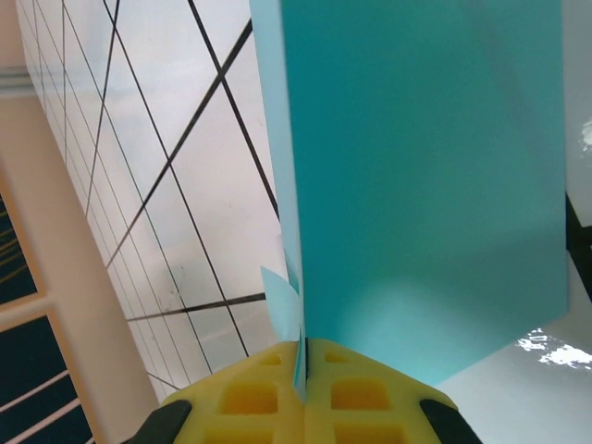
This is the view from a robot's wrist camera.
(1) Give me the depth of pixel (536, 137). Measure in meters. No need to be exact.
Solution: 0.07 meters.
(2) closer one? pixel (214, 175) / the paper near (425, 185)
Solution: Pretty sure it's the paper near (425, 185).
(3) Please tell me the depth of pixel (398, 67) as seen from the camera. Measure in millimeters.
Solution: The depth is 91 millimeters.
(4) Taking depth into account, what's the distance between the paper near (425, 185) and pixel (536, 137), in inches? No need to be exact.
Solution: ~1 inch
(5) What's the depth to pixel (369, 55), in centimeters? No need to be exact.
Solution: Approximately 10 centimeters.
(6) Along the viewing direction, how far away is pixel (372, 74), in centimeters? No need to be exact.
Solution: Roughly 10 centimeters.
